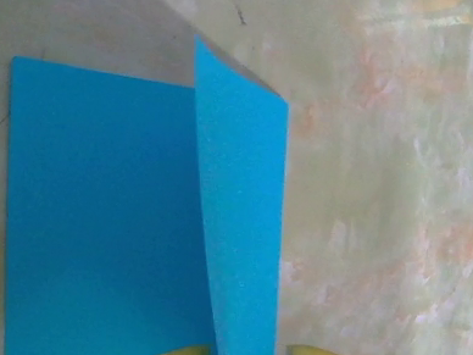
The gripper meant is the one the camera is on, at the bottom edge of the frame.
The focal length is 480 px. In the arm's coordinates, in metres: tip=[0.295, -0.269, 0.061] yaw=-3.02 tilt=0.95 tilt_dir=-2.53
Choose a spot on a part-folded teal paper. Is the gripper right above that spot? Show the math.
Part-folded teal paper: at (146, 183)
Going straight down, the gripper lands at: (114, 291)
Offset right in the image: about 0.010 m
Offset up in the image: about 0.027 m
Image right, in the arm's axes = (cos(yaw), sin(yaw)) = (cos(-3.02), sin(-3.02)) = (-0.993, -0.121)
Image up, in the arm's axes = (-sin(yaw), cos(yaw)) = (0.121, -0.993)
Move = offset right * image right + offset up * image up = 0.010 * (-0.993, -0.121) + 0.027 * (0.121, -0.993) = (-0.007, -0.028) m
Goal = tip + move = (0.295, -0.269) + (-0.007, -0.028) = (0.288, -0.297) m
Distance to move = sqrt((-0.007)^2 + (-0.028)^2) = 0.029 m
Lined up (within 0.02 m)? 0.029 >= 0.02, so no
